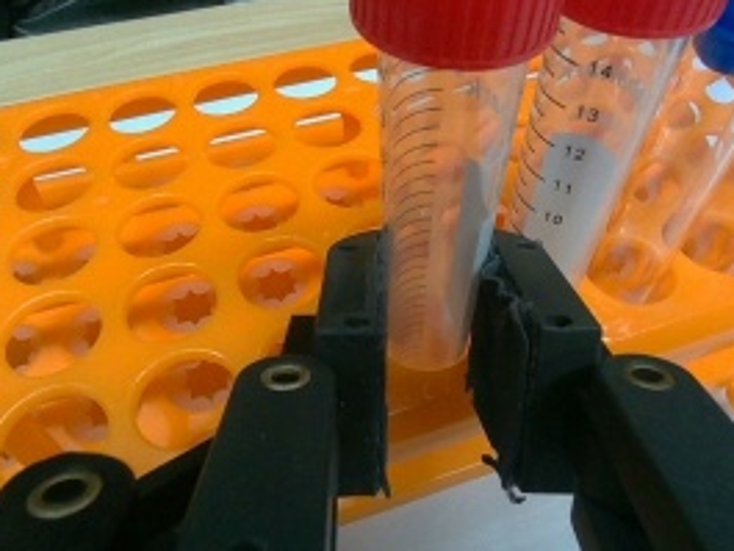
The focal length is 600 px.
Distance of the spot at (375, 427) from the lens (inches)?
3.1
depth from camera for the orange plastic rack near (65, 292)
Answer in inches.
4.9
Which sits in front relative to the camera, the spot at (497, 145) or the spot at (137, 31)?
spot at (497, 145)
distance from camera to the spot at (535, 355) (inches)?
2.9
